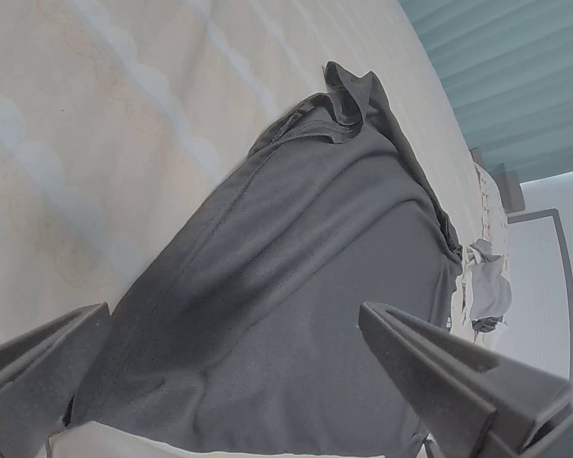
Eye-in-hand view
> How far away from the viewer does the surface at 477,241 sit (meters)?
0.879 m
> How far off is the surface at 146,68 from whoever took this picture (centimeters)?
12.4 cm
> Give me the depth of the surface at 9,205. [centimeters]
7.8 cm
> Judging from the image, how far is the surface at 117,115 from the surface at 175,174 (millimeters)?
46 mm
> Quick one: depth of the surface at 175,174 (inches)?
5.5 in
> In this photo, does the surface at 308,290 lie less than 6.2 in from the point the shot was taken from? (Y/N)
N
